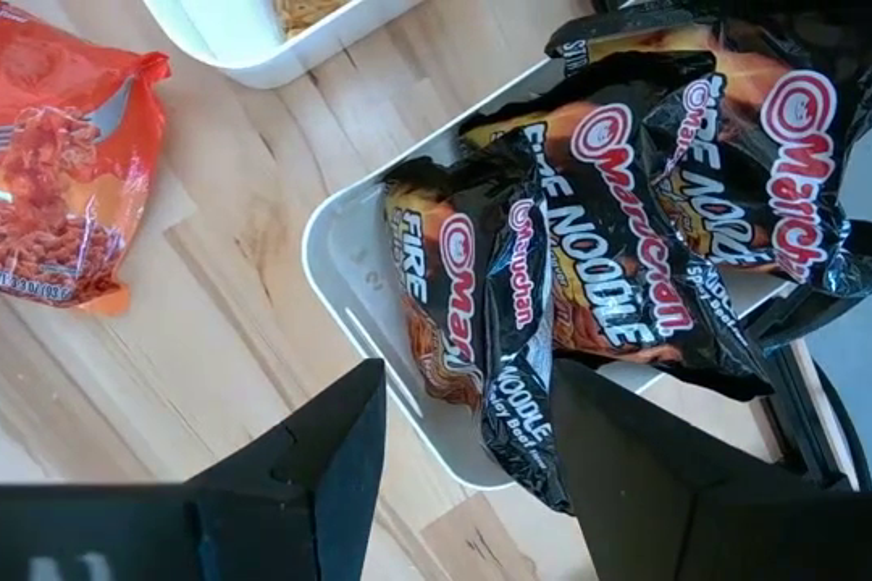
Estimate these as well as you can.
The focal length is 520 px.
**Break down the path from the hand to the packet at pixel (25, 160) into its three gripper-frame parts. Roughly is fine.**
left 16 cm, up 3 cm, forward 10 cm

